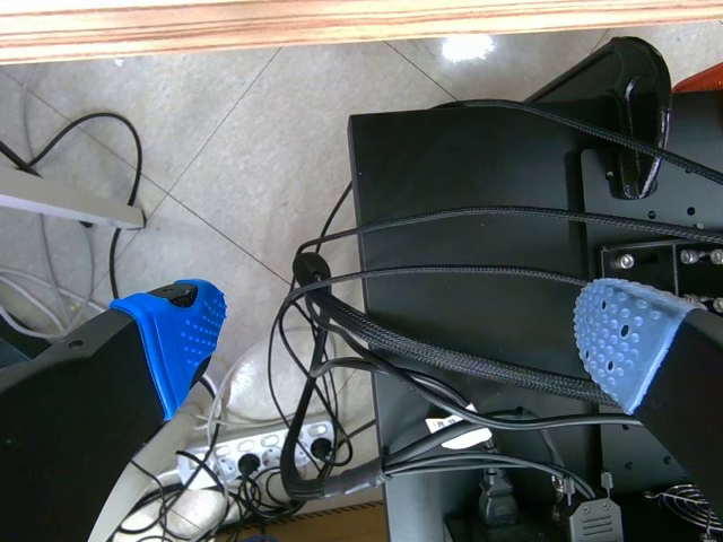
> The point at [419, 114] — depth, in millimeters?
303 millimeters.
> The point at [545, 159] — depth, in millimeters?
311 millimeters.
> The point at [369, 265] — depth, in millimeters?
306 millimeters.
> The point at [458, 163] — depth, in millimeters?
306 millimeters.
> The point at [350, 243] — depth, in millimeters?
809 millimeters.
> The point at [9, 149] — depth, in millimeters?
751 millimeters.
